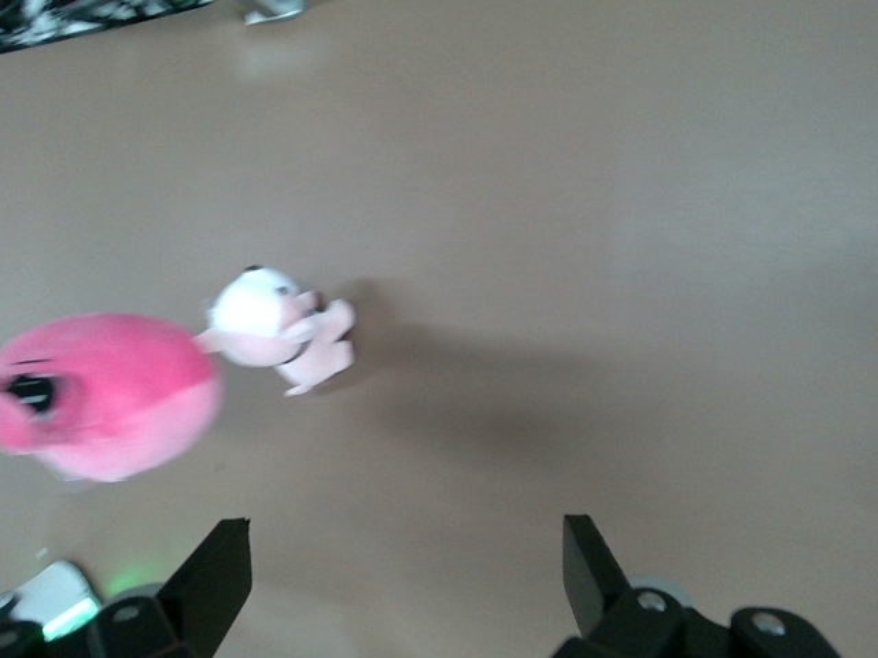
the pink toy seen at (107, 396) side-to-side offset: 0.205 meters left.
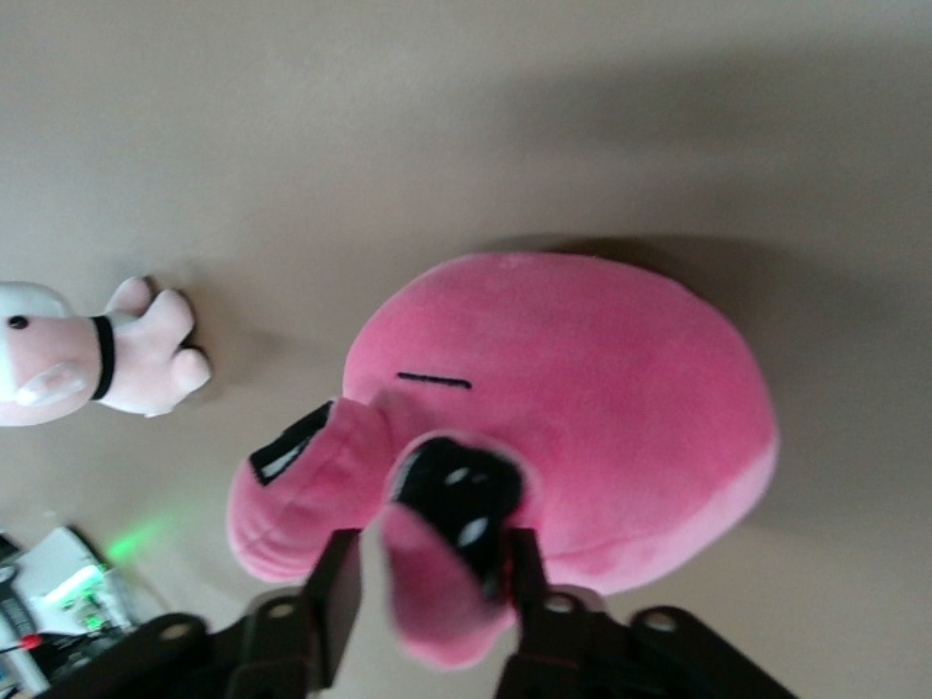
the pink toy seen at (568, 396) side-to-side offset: 0.043 meters right.
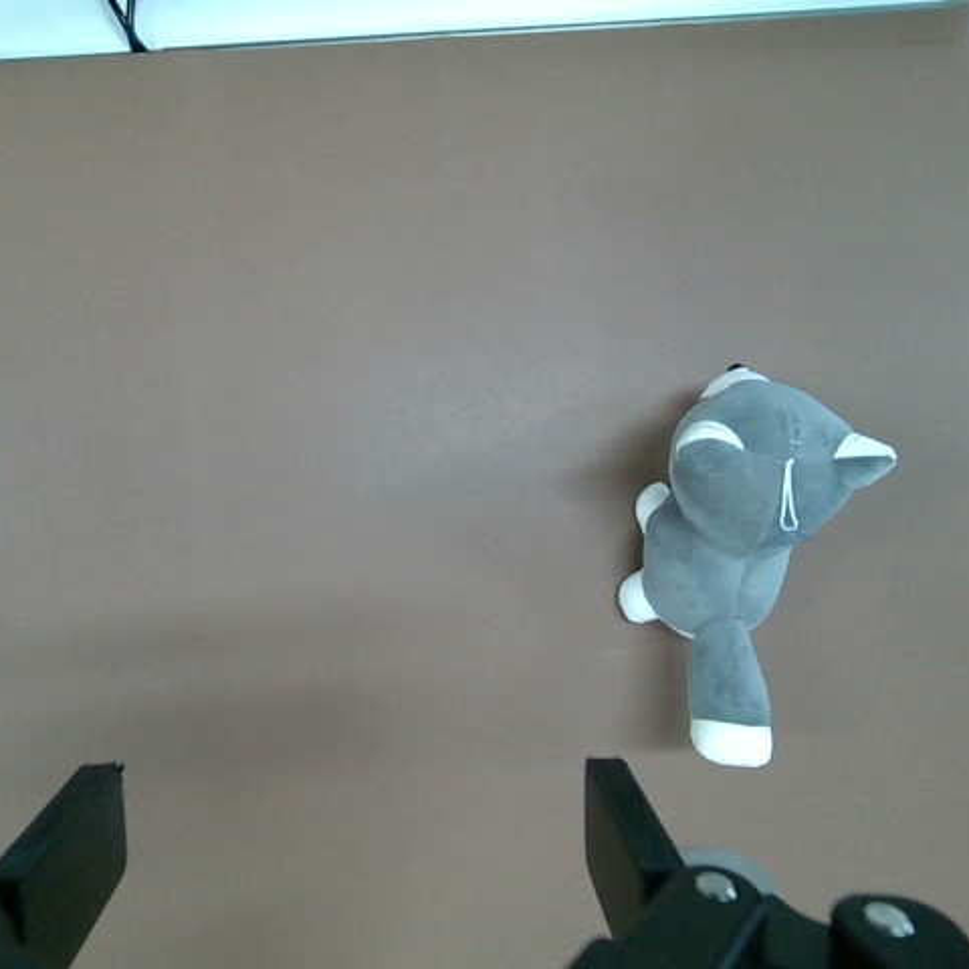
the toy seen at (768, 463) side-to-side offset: 0.239 meters right.
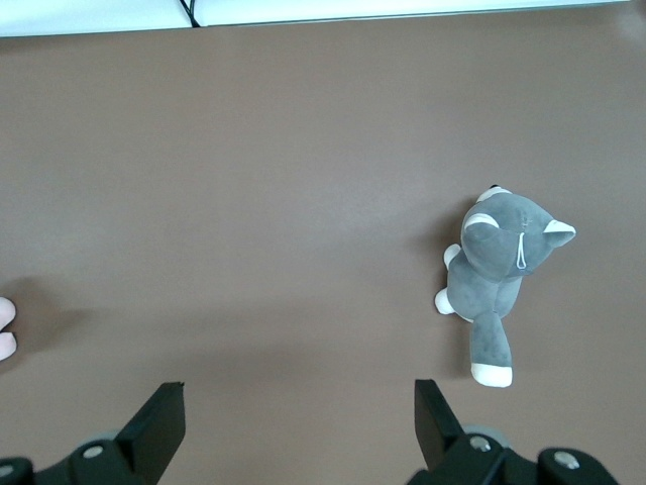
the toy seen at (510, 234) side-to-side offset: 0.243 meters right.
